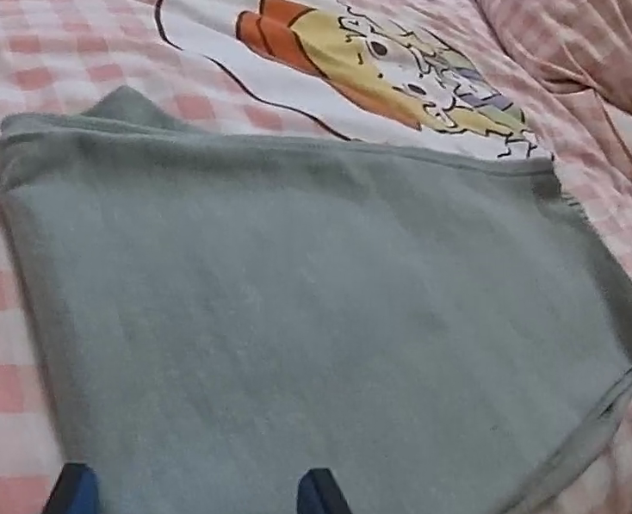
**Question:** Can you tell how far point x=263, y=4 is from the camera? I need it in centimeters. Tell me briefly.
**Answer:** The z-distance from the camera to point x=263, y=4 is 39.2 cm.

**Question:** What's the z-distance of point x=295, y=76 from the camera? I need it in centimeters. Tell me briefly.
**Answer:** The camera is separated from point x=295, y=76 by 32.4 cm.

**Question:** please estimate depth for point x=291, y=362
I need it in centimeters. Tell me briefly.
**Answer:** Point x=291, y=362 lies at roughly 16.9 cm from the camera.

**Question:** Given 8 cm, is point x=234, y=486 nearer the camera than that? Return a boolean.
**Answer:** False

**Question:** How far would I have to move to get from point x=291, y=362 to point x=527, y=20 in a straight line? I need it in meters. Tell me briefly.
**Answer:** The distance separating point x=291, y=362 and point x=527, y=20 is roughly 0.615 m.

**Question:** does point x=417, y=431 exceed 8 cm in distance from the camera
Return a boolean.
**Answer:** True

